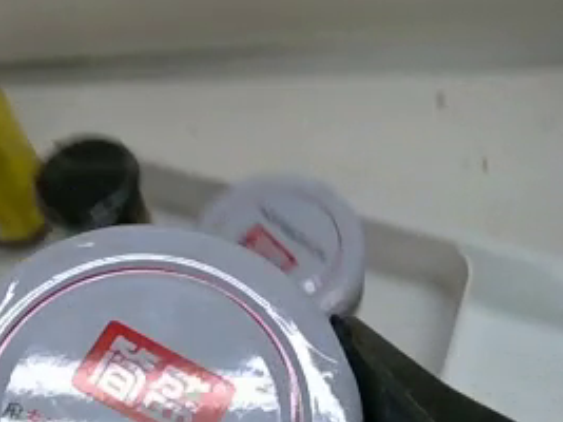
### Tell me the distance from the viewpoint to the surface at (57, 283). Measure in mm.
The depth is 114 millimetres.

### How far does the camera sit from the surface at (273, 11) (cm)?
46.9 centimetres from the camera.

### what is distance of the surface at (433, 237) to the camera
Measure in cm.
36.0 centimetres, roughly.

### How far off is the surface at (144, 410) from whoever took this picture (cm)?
Depth: 10.7 centimetres.

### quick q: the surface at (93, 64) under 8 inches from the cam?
No

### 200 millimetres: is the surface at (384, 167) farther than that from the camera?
Yes

